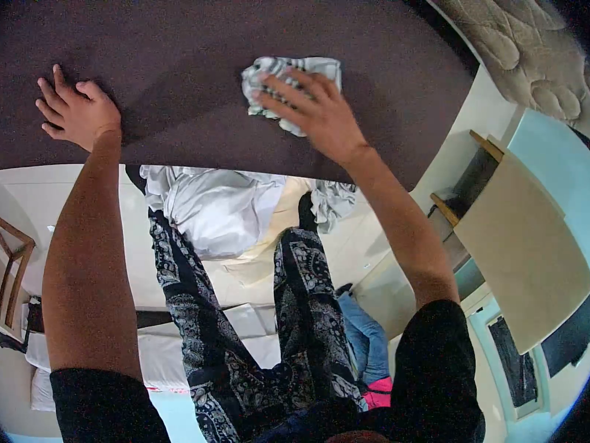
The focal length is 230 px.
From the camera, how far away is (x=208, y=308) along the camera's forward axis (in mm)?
513

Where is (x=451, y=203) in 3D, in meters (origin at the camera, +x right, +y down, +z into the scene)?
(0.934, -0.102, 1.110)

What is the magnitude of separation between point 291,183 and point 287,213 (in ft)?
0.425

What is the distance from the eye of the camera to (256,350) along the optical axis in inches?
51.68

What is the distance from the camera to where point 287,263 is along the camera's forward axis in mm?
810

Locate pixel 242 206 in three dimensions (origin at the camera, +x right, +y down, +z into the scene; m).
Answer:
(-0.137, -0.038, 0.578)

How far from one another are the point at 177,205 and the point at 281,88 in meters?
0.434

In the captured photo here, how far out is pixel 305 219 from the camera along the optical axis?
91.2cm

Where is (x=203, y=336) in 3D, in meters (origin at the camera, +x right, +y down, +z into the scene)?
(-0.210, 0.272, 0.451)

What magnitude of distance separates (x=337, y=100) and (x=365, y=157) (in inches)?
3.57

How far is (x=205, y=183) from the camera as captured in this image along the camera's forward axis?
21.13 inches

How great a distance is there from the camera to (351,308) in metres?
1.569

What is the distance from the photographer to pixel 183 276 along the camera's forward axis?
538 mm

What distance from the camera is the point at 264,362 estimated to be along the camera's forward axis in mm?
1314

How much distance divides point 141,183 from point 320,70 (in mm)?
568

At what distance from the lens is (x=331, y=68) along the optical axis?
26.3 cm
